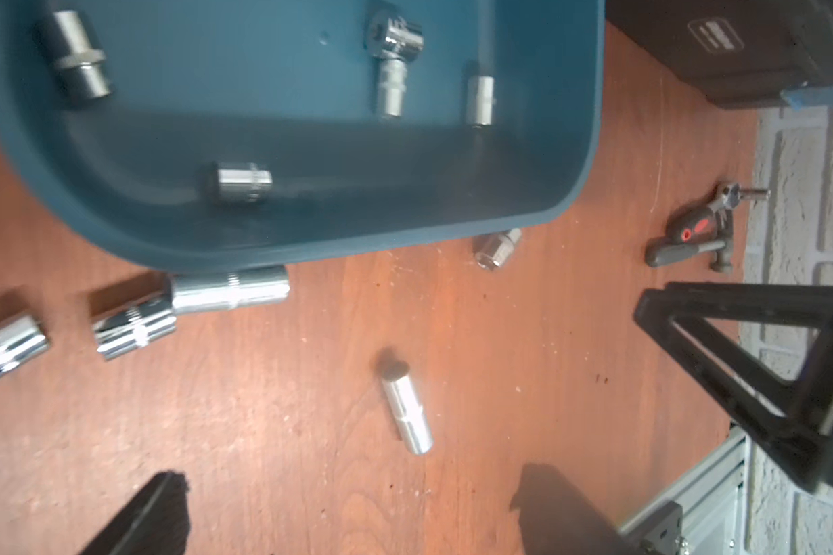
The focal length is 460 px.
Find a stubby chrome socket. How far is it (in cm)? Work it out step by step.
Position in the image: (67, 39)
Edges: (52, 69), (97, 44)
Apparent size = sqrt((97 - 52)^2 + (69 - 44)^2) = 51 px
Real size: about 1.6 cm
Depth = focal length * real size / apparent size = 460 * 1.6 / 51 = 14.4 cm
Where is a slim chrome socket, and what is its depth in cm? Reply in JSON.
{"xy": [13, 341], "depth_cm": 14.4}
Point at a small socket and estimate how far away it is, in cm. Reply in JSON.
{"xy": [496, 245], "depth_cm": 27.6}
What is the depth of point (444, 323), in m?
0.274
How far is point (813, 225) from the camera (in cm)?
54.2
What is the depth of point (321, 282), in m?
0.225
